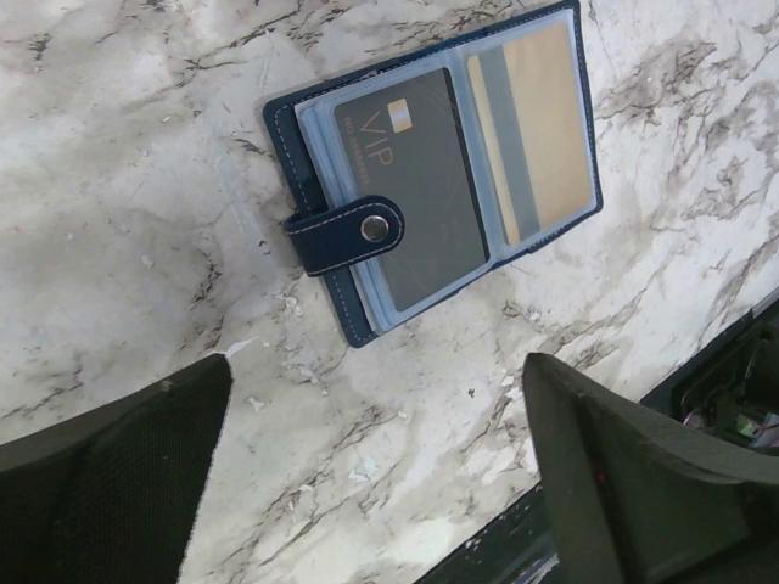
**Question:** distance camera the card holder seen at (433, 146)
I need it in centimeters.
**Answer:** 21.0 cm

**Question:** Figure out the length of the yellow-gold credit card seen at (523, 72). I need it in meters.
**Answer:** 0.085 m

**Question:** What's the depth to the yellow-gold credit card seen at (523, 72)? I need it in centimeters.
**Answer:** 22.5 cm

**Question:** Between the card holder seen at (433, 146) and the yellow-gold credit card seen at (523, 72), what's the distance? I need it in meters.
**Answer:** 0.056 m

